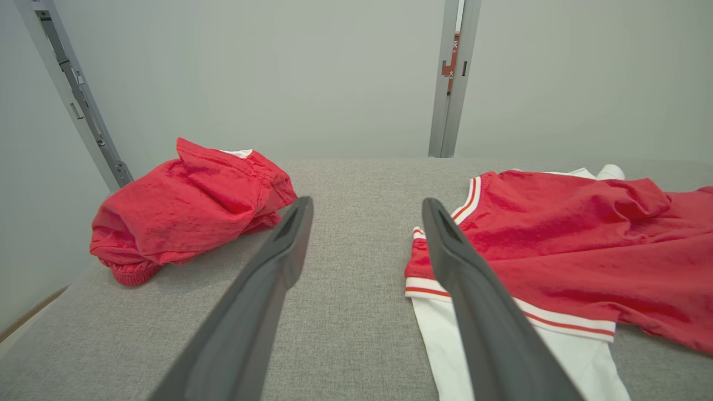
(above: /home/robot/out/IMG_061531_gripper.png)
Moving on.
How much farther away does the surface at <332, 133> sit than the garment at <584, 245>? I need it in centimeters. Around 53.2 cm
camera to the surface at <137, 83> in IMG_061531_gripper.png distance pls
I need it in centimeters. Around 72.2 cm
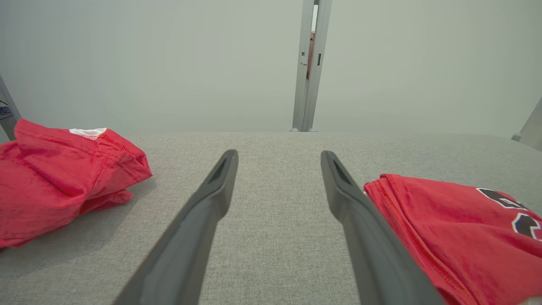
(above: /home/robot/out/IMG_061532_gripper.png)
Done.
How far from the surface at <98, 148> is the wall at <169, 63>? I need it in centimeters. Around 50.9 cm
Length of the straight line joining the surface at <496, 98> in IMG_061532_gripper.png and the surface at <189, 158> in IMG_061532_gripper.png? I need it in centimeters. Around 112.3 cm
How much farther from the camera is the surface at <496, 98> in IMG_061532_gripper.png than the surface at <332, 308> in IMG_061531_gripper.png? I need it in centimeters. 53.0 cm
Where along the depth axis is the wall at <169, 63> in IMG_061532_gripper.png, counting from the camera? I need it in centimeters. Around 63.7 cm
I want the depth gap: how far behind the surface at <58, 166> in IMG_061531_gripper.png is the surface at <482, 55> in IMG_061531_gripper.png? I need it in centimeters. Around 14.7 cm
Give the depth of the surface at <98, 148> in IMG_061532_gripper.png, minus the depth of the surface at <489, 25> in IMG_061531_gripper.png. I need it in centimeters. -41.4 cm
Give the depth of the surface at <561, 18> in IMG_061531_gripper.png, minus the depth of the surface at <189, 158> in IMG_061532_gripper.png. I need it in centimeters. 27.7 cm
